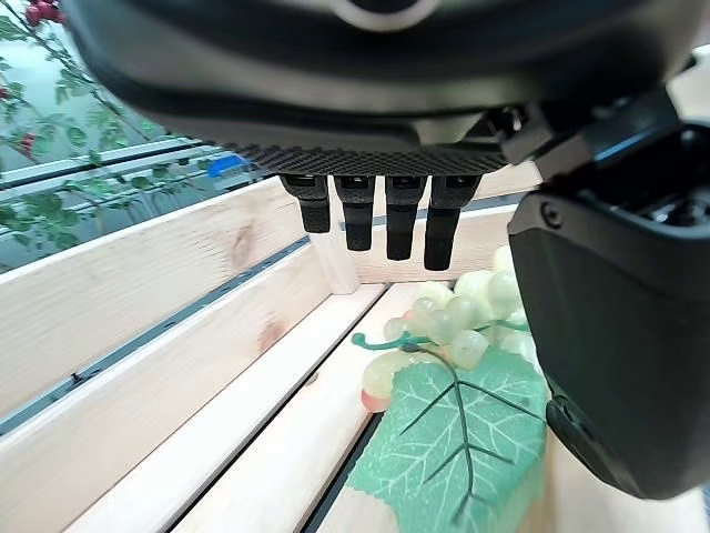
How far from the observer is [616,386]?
0.194ft

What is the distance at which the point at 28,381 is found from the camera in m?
0.179

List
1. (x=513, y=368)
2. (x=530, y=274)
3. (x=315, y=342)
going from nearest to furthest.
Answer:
1. (x=530, y=274)
2. (x=513, y=368)
3. (x=315, y=342)

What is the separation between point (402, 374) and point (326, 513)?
0.207 ft

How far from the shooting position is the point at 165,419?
0.222 metres

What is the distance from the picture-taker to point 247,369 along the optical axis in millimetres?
272

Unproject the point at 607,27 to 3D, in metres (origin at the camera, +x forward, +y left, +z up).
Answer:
(0.038, -0.027, 0.029)

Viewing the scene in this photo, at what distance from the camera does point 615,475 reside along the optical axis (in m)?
0.071

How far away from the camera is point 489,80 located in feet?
0.146

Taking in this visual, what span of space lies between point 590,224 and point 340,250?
0.294m

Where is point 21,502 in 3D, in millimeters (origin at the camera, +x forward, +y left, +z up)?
(162, 176, -113)

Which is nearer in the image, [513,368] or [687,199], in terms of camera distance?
[687,199]

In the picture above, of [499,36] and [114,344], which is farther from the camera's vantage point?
[114,344]

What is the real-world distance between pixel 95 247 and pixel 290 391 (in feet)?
0.488

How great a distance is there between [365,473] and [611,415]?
0.095 metres

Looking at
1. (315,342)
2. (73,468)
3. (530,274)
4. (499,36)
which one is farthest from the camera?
(315,342)

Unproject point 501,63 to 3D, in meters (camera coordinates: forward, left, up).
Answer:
(0.043, -0.016, 0.027)

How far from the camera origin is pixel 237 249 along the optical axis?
28.8 centimetres

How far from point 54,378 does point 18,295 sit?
1.93 inches

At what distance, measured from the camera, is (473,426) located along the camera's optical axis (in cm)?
12.3

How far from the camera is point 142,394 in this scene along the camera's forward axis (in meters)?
0.214

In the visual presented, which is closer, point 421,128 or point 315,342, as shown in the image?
point 421,128

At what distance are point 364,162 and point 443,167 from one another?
0.017 metres
